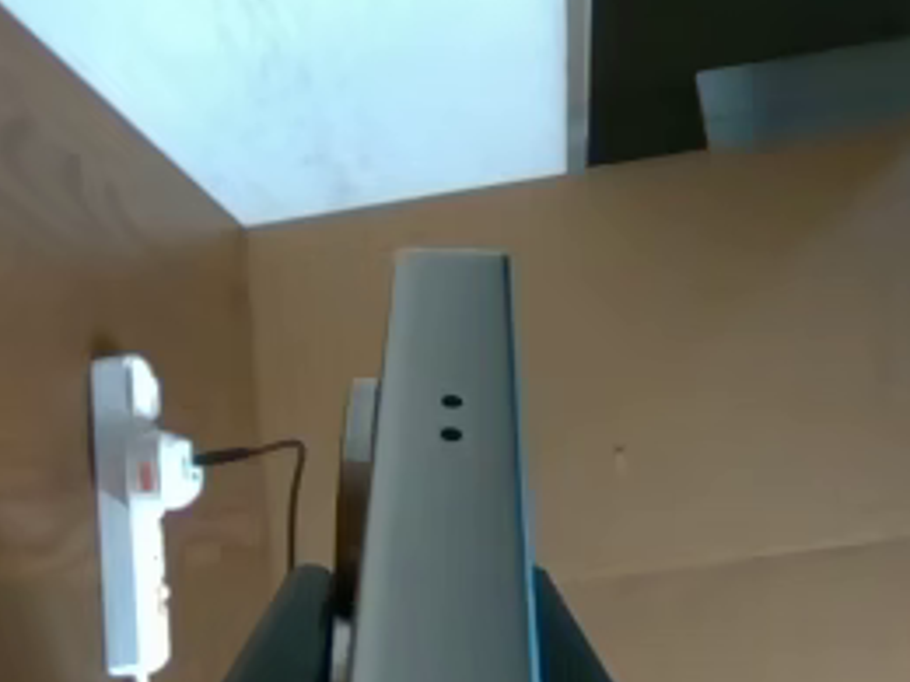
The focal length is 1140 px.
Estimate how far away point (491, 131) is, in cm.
106.0
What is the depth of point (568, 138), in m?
1.11
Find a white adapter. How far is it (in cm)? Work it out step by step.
Position in the image: (148, 470)
Edge pixels: (140, 357), (159, 664)
Span in the image = sqrt((159 - 140)^2 + (664 - 357)^2) = 308 px
True span: about 20.4 cm
Depth = focal length * true span / span in the image = 1140 * 20.4 / 308 = 75.5 cm
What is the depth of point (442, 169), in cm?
115.0
